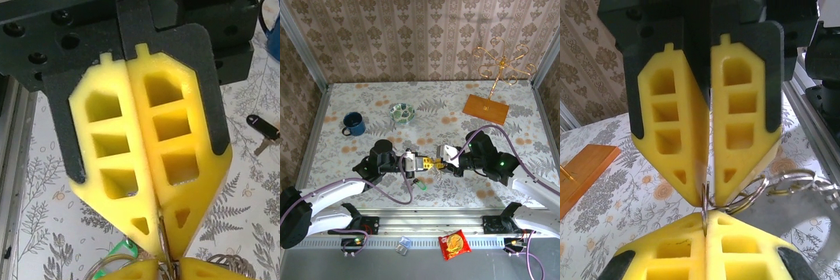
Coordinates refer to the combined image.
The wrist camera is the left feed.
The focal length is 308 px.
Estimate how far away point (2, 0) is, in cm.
9.6
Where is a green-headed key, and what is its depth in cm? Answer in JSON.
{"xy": [117, 248], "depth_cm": 29.0}
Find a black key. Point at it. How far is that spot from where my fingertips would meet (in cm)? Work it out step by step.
Where the fingertips would meet: pixel (169, 273), depth ~ 9.3 cm
Black key: pixel (263, 128), depth ~ 39.9 cm
Forward = object depth - fingertip depth = 39.9 - 9.3 = 30.6 cm
Right of the fingertips ~ 12.6 cm
Down from the fingertips ~ -7.2 cm
Distance = sqrt(forward**2 + right**2 + down**2) = sqrt(30.6**2 + 12.6**2 + (-7.2)**2) = 33.9 cm
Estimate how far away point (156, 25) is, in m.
0.091
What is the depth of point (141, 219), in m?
0.094
